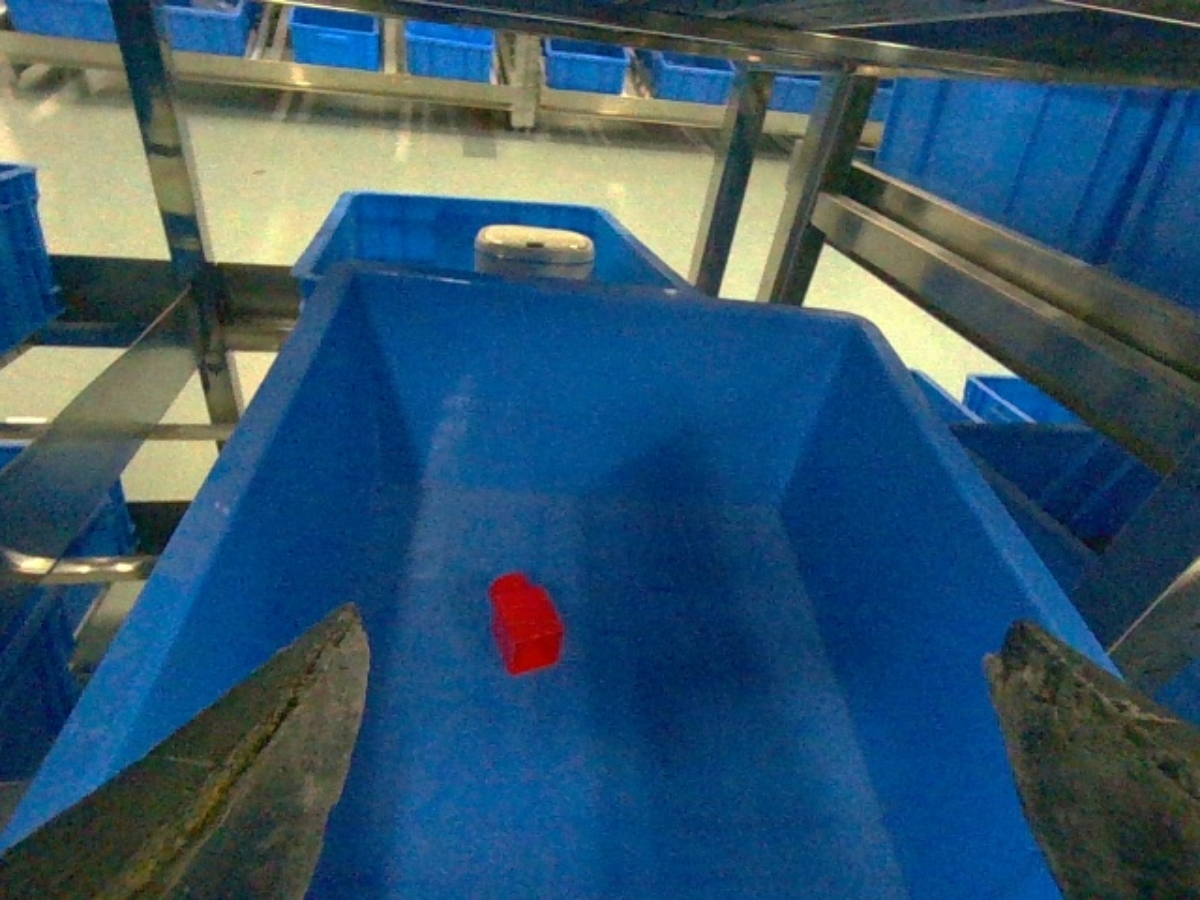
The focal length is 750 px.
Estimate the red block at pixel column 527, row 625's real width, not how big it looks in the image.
4.4 cm
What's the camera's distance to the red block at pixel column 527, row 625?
44.6 cm
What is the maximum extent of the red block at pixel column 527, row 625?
6.3 cm
